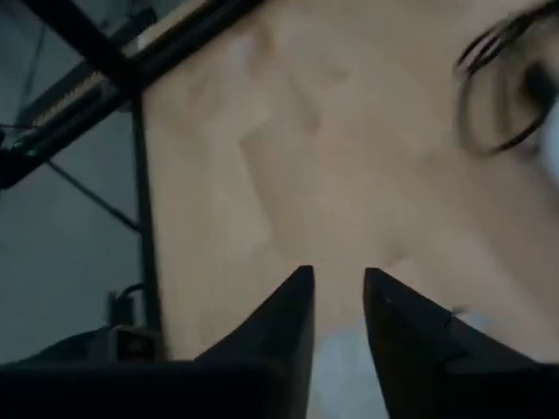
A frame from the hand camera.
Question: From this vantage point, how far off is the point at 475,174? (Unit: m) Roughly is fine. Return JSON.
Answer: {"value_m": 0.24}

Question: The point at 297,334 or the point at 398,180, which one's closer? Return JSON.
Answer: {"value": "point at 297,334"}

Question: distance from the point at 398,180 to the point at 475,174? (Unit: m) Roughly is fine. Return JSON.
Answer: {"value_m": 0.05}

Question: Say which is nearer to the lens: the point at 507,183 or the point at 164,125. Return JSON.
Answer: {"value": "point at 507,183"}

